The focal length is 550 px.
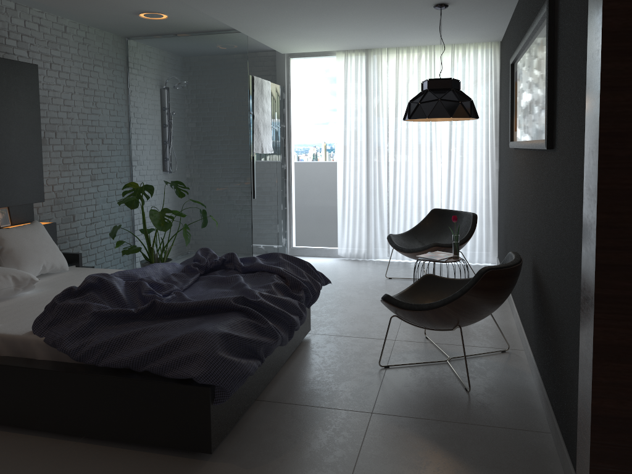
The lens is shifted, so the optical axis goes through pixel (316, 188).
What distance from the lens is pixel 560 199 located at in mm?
2439

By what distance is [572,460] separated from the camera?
2.15m

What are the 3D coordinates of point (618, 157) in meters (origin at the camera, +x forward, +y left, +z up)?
(0.94, -0.52, 0.05)

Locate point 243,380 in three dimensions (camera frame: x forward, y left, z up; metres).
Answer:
(2.45, 0.33, -0.86)

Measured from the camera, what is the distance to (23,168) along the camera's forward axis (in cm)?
424

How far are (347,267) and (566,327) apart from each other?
3.94 m

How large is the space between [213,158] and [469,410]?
3.75 meters

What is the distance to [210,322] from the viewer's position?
2.61 metres

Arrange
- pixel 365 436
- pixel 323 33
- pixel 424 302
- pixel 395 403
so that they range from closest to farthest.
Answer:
pixel 365 436, pixel 395 403, pixel 424 302, pixel 323 33

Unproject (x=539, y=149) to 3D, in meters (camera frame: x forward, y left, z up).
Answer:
(3.10, -1.27, 0.22)

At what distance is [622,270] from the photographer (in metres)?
0.95

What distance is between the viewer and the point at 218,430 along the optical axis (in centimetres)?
243

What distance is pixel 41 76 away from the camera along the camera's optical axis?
4675mm

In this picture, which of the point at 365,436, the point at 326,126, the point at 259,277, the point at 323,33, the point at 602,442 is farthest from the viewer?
the point at 326,126

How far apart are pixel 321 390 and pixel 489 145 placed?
12.9 ft

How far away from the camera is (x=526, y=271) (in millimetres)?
3599

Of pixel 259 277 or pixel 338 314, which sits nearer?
pixel 259 277

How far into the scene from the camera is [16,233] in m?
3.84

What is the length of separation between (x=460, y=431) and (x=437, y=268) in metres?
3.51

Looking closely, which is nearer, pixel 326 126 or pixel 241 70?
pixel 241 70

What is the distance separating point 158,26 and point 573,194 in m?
4.36

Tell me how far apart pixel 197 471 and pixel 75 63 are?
13.3 ft

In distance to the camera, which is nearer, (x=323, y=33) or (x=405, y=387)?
(x=405, y=387)
